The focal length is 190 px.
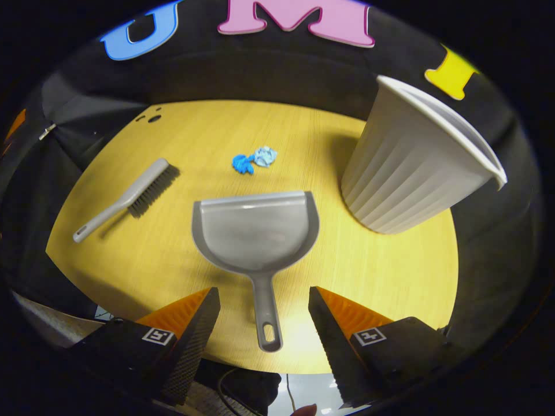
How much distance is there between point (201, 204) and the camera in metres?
0.291

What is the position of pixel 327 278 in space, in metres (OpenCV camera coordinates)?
(0.079, 0.122, 0.261)

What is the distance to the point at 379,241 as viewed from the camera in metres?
0.295

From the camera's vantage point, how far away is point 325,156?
39.7 centimetres

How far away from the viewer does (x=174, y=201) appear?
0.313 m

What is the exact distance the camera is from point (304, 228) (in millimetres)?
301

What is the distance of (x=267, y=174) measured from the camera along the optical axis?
359 mm

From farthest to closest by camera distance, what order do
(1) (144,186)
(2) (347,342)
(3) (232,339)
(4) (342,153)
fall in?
(4) (342,153), (1) (144,186), (3) (232,339), (2) (347,342)

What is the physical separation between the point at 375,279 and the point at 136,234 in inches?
17.30

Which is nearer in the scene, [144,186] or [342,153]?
[144,186]

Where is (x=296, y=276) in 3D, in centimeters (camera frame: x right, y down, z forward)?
(3.0, 11.6, 26.0)

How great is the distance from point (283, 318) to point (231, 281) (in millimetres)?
101

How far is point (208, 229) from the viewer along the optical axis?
0.929 ft

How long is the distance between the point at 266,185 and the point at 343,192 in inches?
5.66

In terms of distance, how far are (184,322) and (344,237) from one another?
27.6 cm

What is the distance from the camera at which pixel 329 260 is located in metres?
0.276

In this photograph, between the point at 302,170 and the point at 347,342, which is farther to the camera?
the point at 302,170
